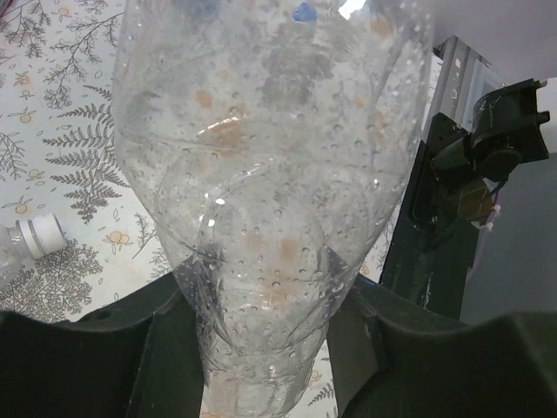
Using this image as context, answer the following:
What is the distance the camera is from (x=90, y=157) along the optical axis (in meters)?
0.323

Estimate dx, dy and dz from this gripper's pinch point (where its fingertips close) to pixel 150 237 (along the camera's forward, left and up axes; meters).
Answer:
(0.171, 0.112, -0.006)

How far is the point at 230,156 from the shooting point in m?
0.063

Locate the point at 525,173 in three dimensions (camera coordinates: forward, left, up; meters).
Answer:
(0.564, -0.424, 0.064)

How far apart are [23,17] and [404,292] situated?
19.76 inches

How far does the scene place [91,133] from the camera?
0.330m

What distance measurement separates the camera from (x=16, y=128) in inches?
12.12

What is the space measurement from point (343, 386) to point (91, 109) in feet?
1.142

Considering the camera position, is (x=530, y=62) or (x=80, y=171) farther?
(x=530, y=62)

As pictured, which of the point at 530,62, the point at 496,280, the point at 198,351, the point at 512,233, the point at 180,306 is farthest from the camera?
the point at 530,62

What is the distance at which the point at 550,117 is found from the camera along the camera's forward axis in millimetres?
334

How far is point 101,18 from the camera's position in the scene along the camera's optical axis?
0.372 metres

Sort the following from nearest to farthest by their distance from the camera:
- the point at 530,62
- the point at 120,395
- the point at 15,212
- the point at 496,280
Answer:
the point at 120,395
the point at 15,212
the point at 496,280
the point at 530,62

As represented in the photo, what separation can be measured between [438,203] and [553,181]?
11.50 inches

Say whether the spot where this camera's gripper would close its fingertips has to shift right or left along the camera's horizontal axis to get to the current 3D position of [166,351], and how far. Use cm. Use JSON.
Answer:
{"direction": "left", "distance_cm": 2.3}

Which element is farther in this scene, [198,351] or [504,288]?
[504,288]

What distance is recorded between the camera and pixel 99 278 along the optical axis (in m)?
0.294

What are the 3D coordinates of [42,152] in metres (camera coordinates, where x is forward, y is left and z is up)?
(0.309, 0.210, 0.054)

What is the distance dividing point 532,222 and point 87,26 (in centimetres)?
66.8

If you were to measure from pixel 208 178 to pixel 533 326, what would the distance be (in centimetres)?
5.1

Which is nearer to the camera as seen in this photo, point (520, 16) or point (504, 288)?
point (504, 288)

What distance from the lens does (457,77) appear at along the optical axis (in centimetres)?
58.1

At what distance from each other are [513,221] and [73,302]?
58.9 cm

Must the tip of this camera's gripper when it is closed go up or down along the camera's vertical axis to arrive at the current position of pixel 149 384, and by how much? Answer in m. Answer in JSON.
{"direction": "down", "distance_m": 0.016}

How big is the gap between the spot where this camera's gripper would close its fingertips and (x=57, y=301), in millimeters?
224

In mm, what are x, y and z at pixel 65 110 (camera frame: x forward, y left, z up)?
(328, 200, 99)

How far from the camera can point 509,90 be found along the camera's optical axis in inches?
14.82
